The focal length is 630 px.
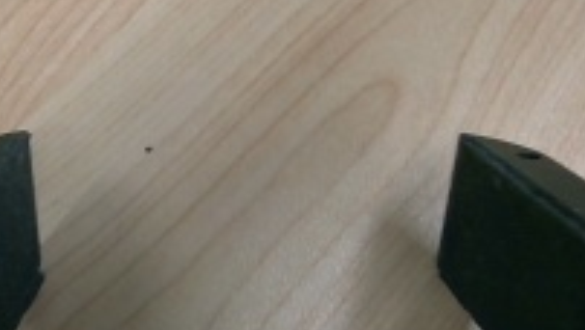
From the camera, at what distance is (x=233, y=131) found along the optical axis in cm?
11.5

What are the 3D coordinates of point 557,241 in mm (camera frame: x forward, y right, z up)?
(77, 30, -9)

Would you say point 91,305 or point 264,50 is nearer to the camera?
point 91,305

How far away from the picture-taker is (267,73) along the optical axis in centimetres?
12.1

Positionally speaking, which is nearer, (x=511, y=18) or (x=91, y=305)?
(x=91, y=305)

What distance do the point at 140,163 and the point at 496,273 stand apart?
0.060 m

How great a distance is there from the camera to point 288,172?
4.47 inches

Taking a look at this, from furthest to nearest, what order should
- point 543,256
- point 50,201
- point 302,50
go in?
1. point 302,50
2. point 50,201
3. point 543,256

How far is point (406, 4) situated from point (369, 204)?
0.045m

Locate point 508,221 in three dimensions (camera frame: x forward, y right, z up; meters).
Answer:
(0.086, 0.027, -0.007)

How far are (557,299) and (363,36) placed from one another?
0.068 m

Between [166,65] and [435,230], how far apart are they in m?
0.058

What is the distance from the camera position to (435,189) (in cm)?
11.7

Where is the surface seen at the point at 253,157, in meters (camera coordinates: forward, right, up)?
(0.114, -0.007, 0.001)

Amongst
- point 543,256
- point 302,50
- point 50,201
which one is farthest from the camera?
point 302,50

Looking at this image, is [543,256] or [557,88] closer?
[543,256]

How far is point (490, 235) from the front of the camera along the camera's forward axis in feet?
0.293

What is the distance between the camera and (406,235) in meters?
0.112

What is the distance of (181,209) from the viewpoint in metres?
0.107

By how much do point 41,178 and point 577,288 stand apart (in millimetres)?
82

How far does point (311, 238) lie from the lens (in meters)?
0.109

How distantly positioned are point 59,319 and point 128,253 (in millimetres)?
16

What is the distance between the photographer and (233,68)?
0.121 metres
